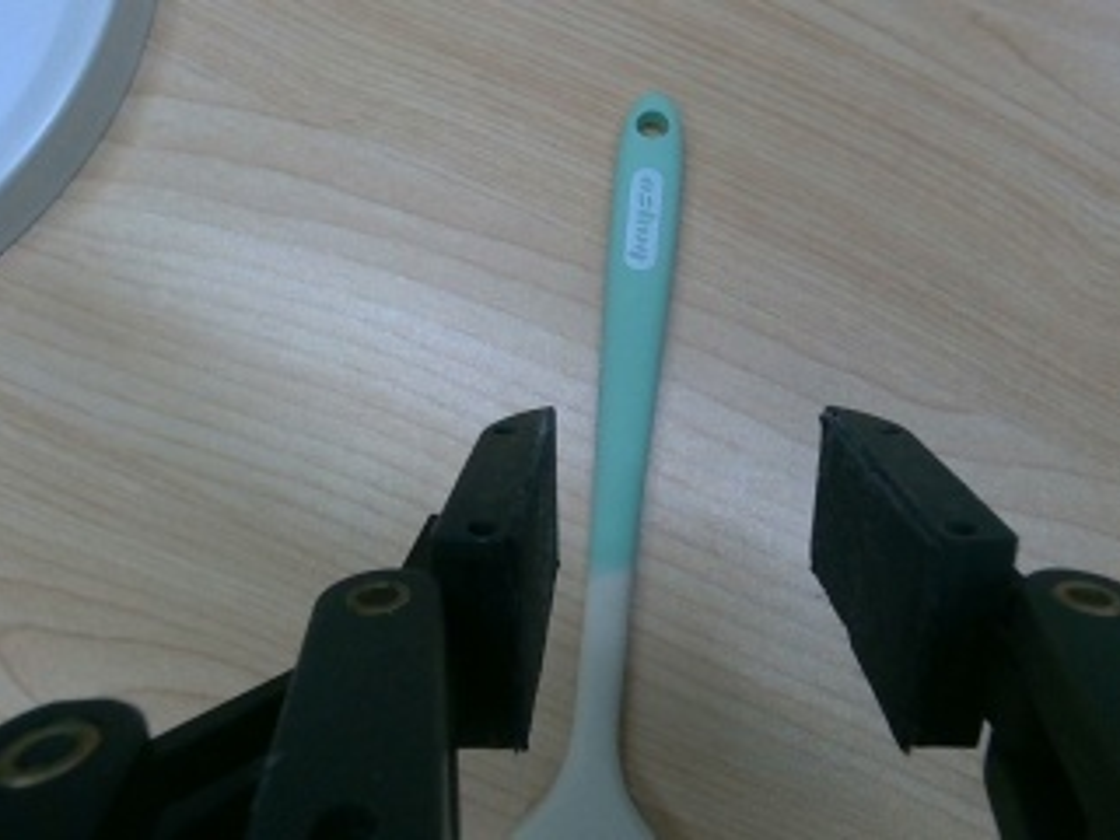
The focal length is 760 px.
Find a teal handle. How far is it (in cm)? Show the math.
Position in the image: (649, 152)
Edge pixels: (611, 570), (656, 96)
Size in the image = sqrt((656 - 611)^2 + (570 - 96)^2) = 476 px
Real size: about 10.8 cm
Distance = focal length * real size / size in the image = 760 * 10.8 / 476 = 17.2 cm
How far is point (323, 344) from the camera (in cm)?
16.8
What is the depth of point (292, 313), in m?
0.170
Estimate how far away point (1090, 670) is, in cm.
5.8
